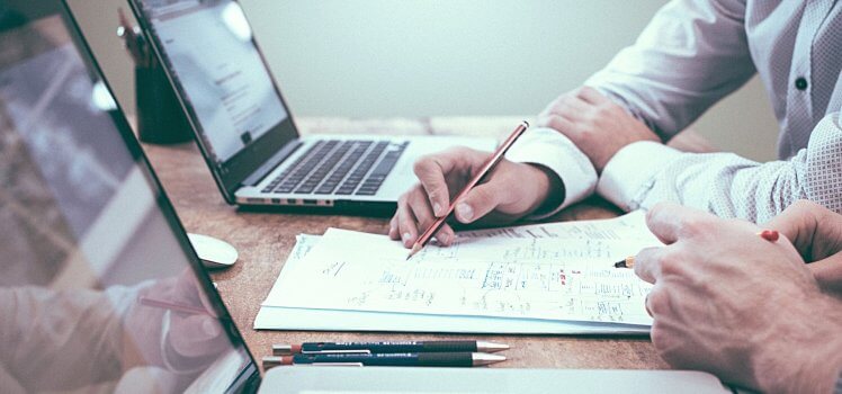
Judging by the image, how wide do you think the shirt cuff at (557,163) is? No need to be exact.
I'd estimate 0.07 meters.
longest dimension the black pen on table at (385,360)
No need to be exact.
It measures roughly 0.13 meters.
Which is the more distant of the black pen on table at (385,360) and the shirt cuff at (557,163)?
The farther one is the shirt cuff.
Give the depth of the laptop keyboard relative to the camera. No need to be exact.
Maybe 0.96 meters.
